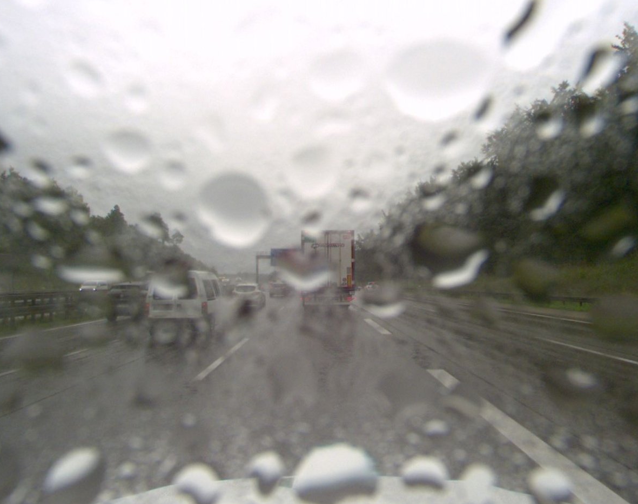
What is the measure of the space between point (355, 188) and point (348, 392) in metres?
9.71

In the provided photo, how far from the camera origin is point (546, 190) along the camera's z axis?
4789 centimetres

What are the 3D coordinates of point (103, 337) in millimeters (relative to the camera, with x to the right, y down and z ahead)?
(-8464, 3353, 20385)

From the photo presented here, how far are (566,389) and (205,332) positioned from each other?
368 inches

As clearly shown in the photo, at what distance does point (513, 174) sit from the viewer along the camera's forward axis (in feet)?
200

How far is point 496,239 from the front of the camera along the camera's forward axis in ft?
220

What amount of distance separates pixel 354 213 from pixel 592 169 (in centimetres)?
2204

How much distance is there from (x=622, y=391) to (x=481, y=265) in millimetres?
72453

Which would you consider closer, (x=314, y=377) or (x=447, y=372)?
(x=447, y=372)

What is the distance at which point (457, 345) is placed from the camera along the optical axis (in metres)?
12.1

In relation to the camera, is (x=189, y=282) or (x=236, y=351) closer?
(x=236, y=351)

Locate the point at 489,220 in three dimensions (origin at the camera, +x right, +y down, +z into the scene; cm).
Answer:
(2069, -375, 6403)

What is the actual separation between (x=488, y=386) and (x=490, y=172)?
59.7 meters

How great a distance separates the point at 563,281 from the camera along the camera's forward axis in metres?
34.9

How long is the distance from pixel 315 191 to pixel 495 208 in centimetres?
4541

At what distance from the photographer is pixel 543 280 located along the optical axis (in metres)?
38.2

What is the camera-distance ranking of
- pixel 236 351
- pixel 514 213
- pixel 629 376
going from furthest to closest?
pixel 514 213, pixel 236 351, pixel 629 376

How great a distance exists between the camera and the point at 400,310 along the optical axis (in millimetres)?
25130

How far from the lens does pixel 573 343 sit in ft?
40.3

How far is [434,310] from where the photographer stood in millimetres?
26291

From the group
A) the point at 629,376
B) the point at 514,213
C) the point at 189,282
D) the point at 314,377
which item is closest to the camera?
the point at 629,376

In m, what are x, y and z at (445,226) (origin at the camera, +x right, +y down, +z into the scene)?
(17.99, -3.56, 74.84)

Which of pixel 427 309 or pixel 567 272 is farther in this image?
pixel 567 272
